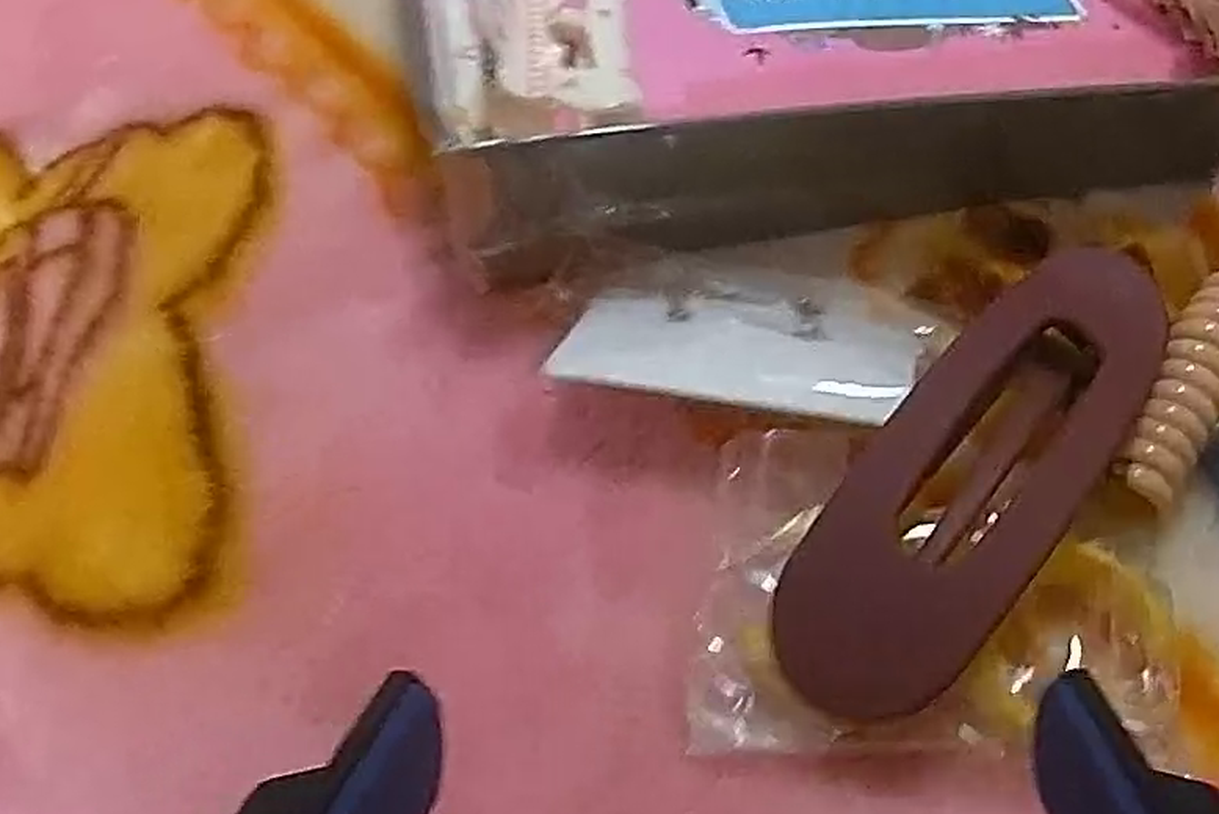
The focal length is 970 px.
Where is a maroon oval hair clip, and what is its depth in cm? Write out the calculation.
Location: (886, 612)
Edges: (887, 422), (1056, 542)
Apparent size = √((1056 - 887)² + (542 - 422)²) = 207 px
Real size ≈ 3.3 cm
Depth = focal length · real size / apparent size = 970 · 3.3 / 207 = 15.5 cm
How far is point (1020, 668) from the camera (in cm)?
15.1
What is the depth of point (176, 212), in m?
0.207
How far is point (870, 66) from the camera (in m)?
0.249
